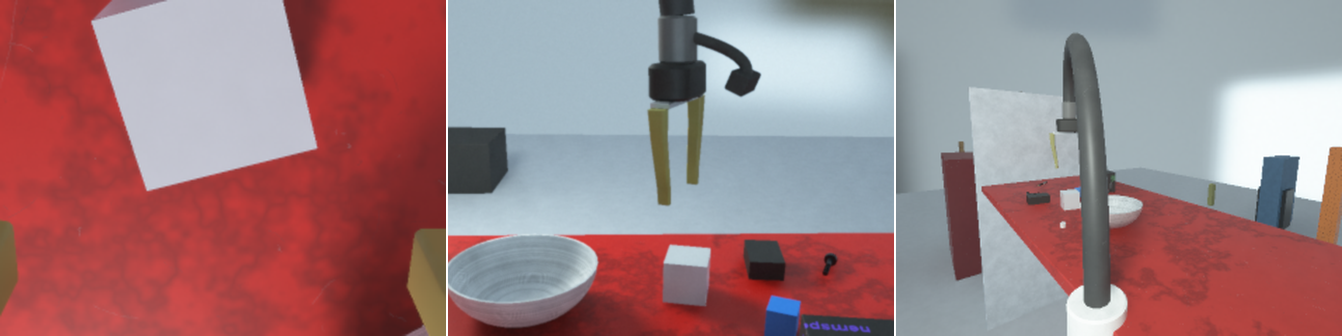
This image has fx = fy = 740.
<question>Let me know the depth of the spot at (x=19, y=124). Tell me briefly.</question>
<answer>Close to 11.3 inches.</answer>
<question>In three-dimensional space, how far apart are the spot at (x=68, y=325) and the cube at (x=205, y=73)? Tell me briefly.</question>
<answer>Roughly 5.9 inches in a straight line.</answer>
<question>Answer this for the image: the spot at (x=339, y=141) closer to the camera than the cube at (x=205, y=73)? Yes or no?</question>
<answer>No</answer>
<question>The spot at (x=49, y=54) is how far from the camera? Tell me briefly.</question>
<answer>Close to 10.9 inches.</answer>
